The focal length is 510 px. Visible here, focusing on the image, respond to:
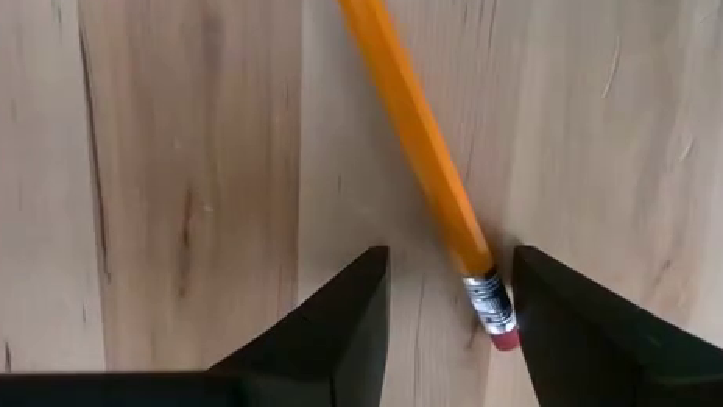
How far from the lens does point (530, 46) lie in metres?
0.098

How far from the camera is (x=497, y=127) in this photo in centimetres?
10.3

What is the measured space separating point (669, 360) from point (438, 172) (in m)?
0.051

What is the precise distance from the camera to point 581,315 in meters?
0.071

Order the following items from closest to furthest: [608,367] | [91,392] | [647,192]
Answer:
[91,392]
[608,367]
[647,192]

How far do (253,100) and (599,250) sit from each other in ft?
0.268

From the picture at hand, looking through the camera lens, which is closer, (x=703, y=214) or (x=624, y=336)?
(x=624, y=336)

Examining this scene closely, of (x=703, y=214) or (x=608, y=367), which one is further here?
(x=703, y=214)

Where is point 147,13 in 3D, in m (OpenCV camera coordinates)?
(-0.043, -0.038, 0.104)

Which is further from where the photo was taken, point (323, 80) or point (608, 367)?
point (323, 80)

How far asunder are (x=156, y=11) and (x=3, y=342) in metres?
0.085

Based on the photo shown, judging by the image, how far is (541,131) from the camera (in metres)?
0.102

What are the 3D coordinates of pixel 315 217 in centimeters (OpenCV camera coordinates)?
(-1.0, 0.3, 11.2)

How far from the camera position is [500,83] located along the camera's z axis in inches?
3.96

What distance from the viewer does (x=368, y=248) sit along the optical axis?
4.43 inches

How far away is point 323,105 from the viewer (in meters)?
0.105

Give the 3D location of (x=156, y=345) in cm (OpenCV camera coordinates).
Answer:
(-4.7, 3.3, 12.3)

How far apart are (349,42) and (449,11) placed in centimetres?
2.1

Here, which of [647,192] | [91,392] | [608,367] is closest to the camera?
[91,392]

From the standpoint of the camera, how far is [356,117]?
10.5 centimetres

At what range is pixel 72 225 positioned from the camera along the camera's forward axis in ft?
0.384

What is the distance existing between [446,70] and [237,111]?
44 mm
